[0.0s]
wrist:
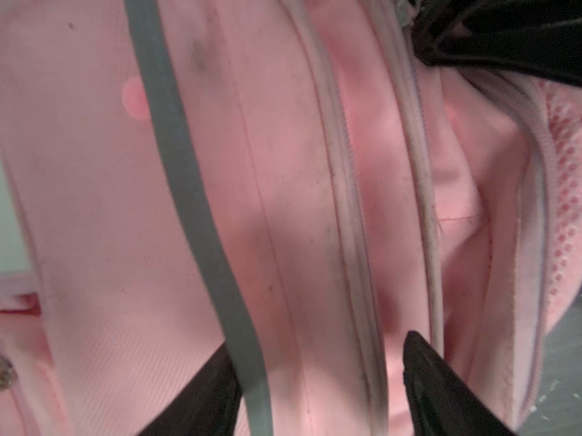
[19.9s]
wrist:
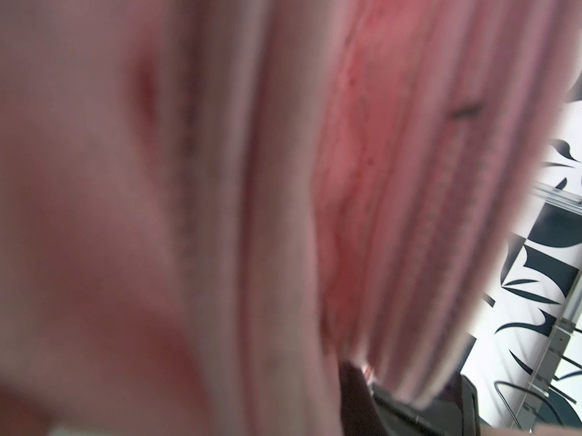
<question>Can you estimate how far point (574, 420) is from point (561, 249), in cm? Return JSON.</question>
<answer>{"answer_cm": 40.4}</answer>
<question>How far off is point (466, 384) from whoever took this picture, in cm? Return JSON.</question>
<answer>{"answer_cm": 16.7}</answer>
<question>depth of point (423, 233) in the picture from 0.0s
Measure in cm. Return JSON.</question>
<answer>{"answer_cm": 9.5}</answer>
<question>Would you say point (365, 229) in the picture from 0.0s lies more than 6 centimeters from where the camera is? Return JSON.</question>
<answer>{"answer": true}</answer>
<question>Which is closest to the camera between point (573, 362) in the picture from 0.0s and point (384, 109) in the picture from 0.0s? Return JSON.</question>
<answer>{"answer": "point (384, 109) in the picture from 0.0s"}</answer>
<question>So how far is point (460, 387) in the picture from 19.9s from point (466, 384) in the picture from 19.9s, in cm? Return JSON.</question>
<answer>{"answer_cm": 0.8}</answer>
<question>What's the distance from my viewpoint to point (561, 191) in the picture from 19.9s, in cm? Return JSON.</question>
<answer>{"answer_cm": 63.8}</answer>
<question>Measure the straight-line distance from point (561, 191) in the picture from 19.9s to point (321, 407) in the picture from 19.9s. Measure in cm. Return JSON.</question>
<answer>{"answer_cm": 100.2}</answer>
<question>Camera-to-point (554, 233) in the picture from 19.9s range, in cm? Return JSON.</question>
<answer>{"answer_cm": 63.9}</answer>
